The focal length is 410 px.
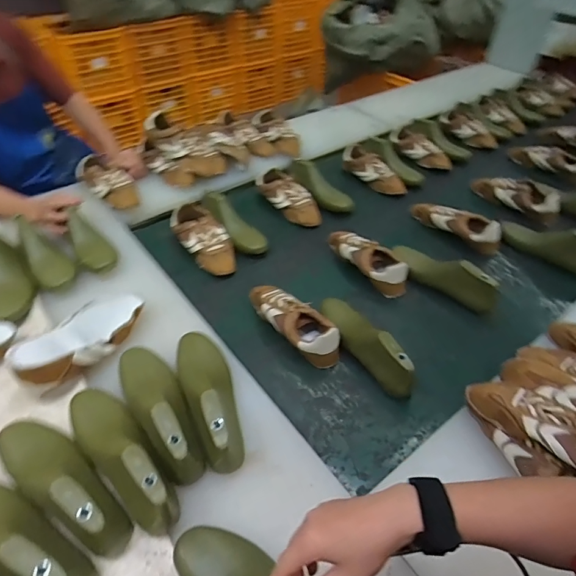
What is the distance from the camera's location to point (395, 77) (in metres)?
2.022

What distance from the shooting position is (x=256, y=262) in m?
1.016

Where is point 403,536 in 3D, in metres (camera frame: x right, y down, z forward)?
(0.096, 0.206, 0.341)

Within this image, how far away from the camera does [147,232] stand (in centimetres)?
103.6

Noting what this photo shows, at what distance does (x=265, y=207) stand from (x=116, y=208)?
0.399 meters

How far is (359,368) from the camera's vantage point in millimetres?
780

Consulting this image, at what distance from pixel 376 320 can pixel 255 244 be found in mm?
345

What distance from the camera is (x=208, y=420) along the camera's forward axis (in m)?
0.569

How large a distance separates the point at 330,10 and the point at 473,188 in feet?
4.291

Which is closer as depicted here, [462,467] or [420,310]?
[462,467]

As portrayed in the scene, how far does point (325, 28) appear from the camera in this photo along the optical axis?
2121mm

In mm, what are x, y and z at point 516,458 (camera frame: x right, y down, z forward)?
(322, 240, 579)

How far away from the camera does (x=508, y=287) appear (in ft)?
3.268

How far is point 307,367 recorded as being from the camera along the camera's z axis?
0.792 m

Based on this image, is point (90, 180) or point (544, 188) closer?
point (90, 180)

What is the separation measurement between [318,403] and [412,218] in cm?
66.4

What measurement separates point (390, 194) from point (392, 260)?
1.222 feet

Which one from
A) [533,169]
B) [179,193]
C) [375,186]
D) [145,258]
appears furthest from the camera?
[533,169]

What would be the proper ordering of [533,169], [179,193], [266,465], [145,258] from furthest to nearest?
1. [533,169]
2. [179,193]
3. [145,258]
4. [266,465]

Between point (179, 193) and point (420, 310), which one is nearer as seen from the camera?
point (420, 310)

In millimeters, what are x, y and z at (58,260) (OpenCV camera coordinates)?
(-488, -58, 877)

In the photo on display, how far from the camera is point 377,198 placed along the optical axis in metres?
1.251

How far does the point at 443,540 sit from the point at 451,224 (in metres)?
0.888
